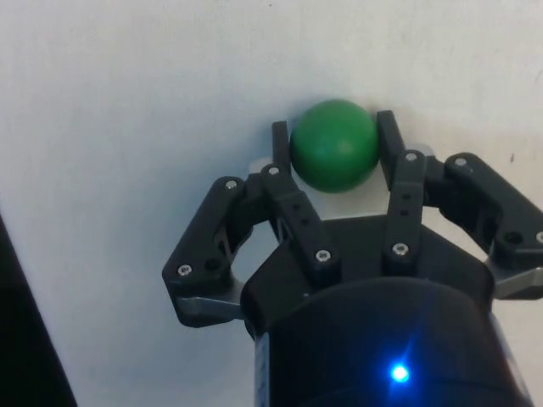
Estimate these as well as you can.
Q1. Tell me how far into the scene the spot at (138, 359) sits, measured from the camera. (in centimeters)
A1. about 37.7 centimeters

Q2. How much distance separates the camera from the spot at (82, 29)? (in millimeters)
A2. about 250 millimeters

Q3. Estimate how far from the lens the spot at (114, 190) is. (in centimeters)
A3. about 29.9 centimeters

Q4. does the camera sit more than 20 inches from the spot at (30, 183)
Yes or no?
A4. no

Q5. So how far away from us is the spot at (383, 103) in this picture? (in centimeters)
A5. about 25.8 centimeters

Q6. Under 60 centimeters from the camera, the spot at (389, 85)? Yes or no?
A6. yes

